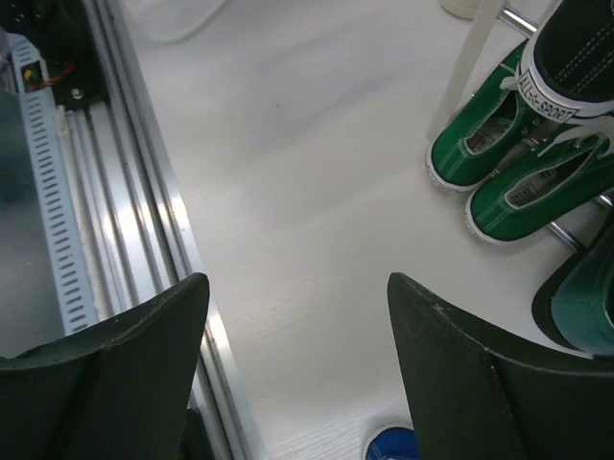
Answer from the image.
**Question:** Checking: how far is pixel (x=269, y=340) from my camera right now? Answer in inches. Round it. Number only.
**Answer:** 16

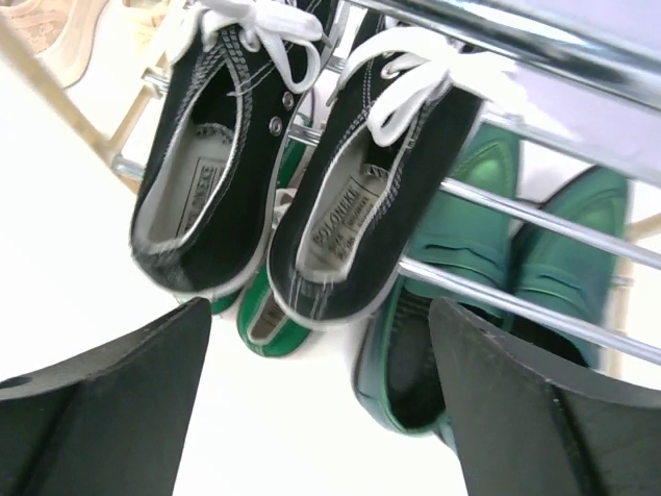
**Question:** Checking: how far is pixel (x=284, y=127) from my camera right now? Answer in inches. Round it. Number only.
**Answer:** 8

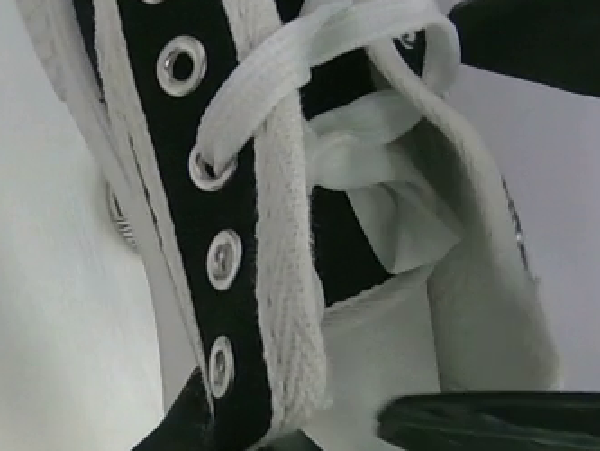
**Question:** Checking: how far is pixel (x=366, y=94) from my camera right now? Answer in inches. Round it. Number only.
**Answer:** 5

